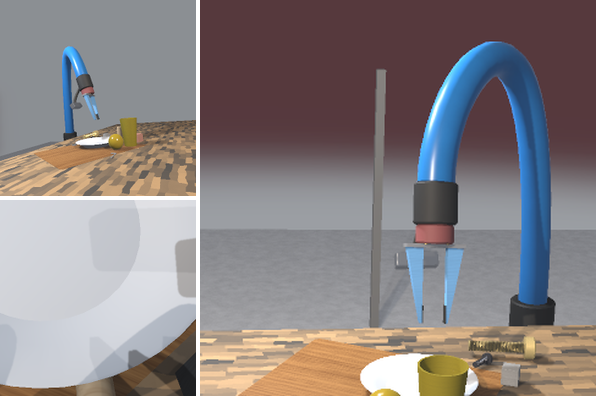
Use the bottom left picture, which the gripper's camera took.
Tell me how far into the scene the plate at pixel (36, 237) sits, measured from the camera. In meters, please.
0.178 m.
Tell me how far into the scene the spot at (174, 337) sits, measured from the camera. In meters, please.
0.204 m.
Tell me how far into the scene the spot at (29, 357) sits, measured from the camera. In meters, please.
0.212 m.
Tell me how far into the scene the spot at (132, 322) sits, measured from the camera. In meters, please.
0.206 m.
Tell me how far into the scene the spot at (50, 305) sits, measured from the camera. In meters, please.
0.203 m.
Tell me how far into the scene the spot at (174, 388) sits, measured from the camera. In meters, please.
0.262 m.
